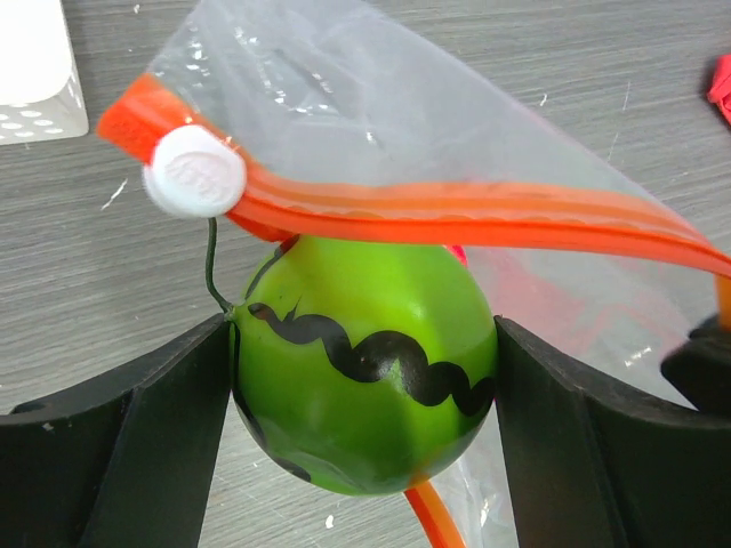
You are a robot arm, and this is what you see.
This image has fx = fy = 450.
I'm trying to tell which is farther from the camera, the spot at (431, 425) or the spot at (519, 180). Answer: spot at (519, 180)
I'm trying to tell which is farther from the camera, the spot at (95, 461) or the spot at (252, 241). Answer: spot at (252, 241)
I'm trying to tell which is farther from the camera, the spot at (474, 416) or the spot at (35, 127). Answer: spot at (35, 127)
Say the depth of the spot at (600, 436). (in inches) Number only. Answer: 3.0
